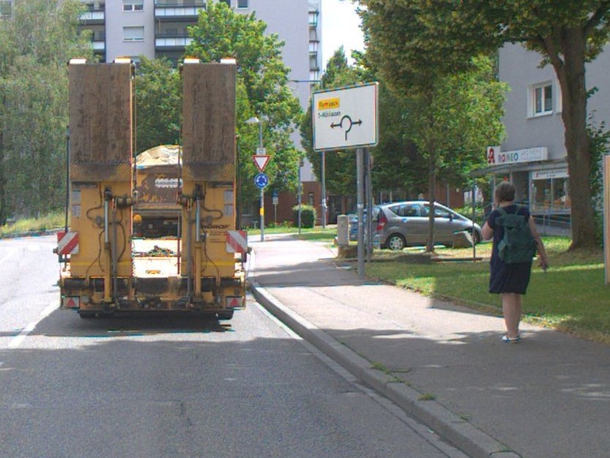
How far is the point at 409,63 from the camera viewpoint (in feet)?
95.7

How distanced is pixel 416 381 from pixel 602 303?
20.8 feet

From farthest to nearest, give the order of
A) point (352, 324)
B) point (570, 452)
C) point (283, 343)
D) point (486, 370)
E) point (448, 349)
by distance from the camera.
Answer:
1. point (352, 324)
2. point (283, 343)
3. point (448, 349)
4. point (486, 370)
5. point (570, 452)

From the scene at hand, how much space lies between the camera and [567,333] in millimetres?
13869

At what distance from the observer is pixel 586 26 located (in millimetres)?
29884

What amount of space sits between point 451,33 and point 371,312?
1129 centimetres

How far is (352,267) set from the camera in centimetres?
2864

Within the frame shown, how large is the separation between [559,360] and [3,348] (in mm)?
6289

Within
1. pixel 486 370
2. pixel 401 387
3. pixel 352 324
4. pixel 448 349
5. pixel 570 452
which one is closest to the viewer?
pixel 570 452

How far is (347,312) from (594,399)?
8.15 m

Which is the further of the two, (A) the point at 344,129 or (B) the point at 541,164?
(B) the point at 541,164

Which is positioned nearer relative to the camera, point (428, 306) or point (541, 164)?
point (428, 306)

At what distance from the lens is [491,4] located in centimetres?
2649

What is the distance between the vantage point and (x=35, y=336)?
14796 millimetres

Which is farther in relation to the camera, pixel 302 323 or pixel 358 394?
pixel 302 323

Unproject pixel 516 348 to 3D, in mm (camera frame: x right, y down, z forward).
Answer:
(2201, 1194, 12687)

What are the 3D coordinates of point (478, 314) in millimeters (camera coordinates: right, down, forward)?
(2345, 1120, 16498)

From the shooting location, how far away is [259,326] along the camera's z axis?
52.7 feet

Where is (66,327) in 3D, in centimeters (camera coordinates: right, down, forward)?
(-327, 129, 1588)

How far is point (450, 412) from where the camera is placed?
29.2ft

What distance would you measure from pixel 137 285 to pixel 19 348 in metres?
2.28

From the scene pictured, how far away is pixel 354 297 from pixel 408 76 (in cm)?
1171

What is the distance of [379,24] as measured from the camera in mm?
28759
